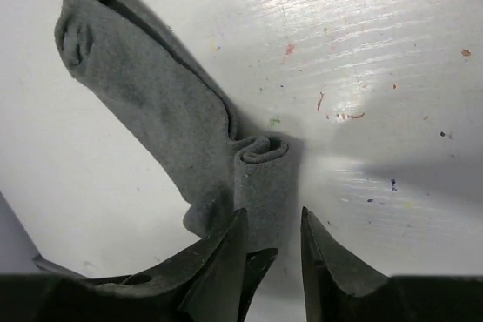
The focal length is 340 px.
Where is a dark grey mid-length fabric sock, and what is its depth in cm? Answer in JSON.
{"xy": [117, 48], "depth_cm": 19.8}
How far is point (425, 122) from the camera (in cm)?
13.9
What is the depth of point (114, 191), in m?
0.322
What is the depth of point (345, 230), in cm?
18.8
